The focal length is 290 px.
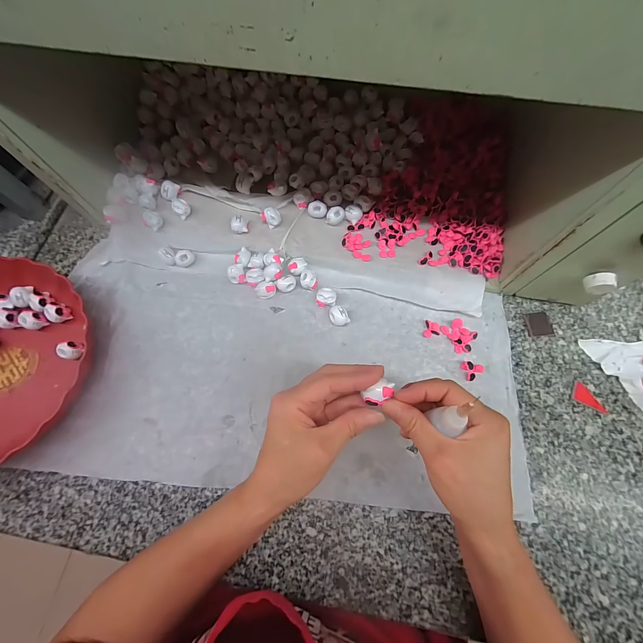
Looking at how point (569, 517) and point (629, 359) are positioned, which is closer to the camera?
point (569, 517)

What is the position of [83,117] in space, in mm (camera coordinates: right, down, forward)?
(-302, -259, 363)

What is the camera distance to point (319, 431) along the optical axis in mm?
213

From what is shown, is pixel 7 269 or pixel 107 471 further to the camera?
pixel 7 269

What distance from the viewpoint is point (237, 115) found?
445 mm

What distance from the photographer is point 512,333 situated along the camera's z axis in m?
0.361

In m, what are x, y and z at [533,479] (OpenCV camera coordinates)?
(0.226, 0.168, 0.305)

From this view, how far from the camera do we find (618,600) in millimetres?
270

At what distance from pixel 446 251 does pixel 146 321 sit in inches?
15.80

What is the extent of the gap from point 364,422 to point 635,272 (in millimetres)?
319

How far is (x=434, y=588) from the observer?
274mm

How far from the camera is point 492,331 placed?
36.0 centimetres

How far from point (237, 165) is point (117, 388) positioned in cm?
34.0

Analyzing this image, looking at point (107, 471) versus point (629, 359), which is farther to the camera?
point (629, 359)

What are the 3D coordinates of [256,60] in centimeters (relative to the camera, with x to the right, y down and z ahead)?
(-4.1, -16.3, 17.9)

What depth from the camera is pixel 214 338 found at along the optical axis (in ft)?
1.190

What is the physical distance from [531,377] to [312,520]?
0.298m

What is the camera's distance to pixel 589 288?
298 millimetres

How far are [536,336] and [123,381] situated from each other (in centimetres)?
50.9

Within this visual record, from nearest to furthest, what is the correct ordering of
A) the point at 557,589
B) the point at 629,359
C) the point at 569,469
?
the point at 557,589
the point at 569,469
the point at 629,359

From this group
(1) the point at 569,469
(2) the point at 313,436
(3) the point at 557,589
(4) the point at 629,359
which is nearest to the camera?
(2) the point at 313,436

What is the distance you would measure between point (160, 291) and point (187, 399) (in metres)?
0.154

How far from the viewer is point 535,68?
0.514 ft
